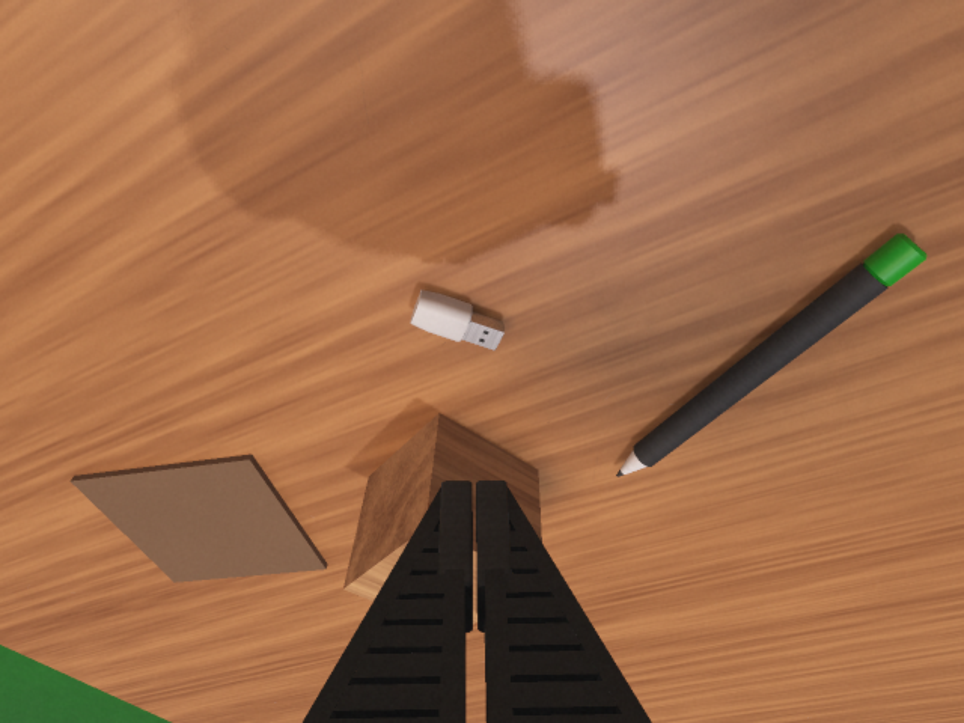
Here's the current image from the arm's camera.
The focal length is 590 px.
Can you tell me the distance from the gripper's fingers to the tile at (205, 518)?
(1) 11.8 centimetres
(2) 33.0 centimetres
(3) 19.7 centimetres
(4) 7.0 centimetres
3
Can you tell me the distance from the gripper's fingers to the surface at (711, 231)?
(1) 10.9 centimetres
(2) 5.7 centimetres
1
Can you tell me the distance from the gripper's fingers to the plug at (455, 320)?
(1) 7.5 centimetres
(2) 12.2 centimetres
1
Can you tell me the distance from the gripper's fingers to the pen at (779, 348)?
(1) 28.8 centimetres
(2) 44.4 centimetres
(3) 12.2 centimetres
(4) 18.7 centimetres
3
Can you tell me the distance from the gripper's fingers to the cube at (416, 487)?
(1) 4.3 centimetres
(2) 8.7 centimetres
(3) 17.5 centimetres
2
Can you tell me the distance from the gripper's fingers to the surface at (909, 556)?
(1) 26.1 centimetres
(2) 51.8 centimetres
1
